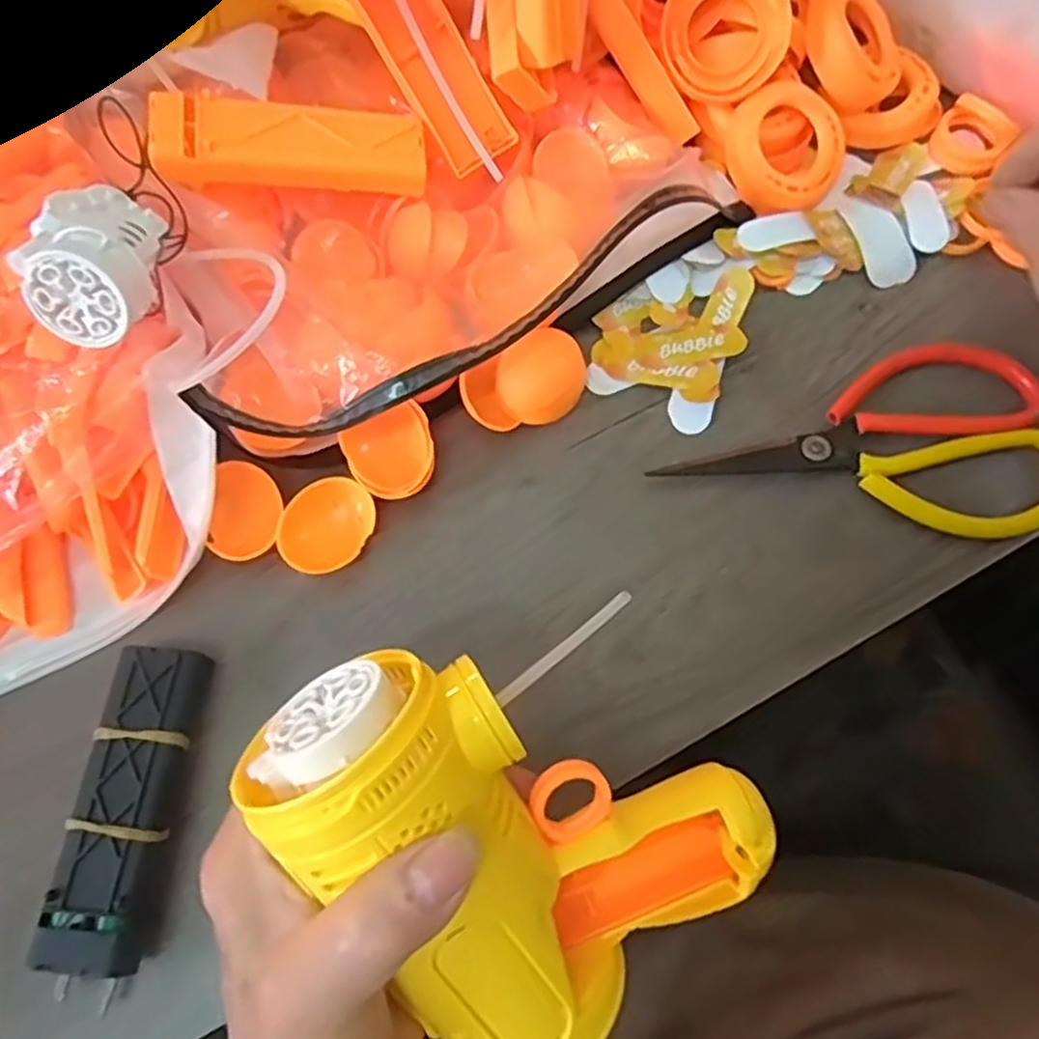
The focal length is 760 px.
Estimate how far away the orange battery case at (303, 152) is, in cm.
31.9
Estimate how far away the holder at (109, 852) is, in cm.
27.5
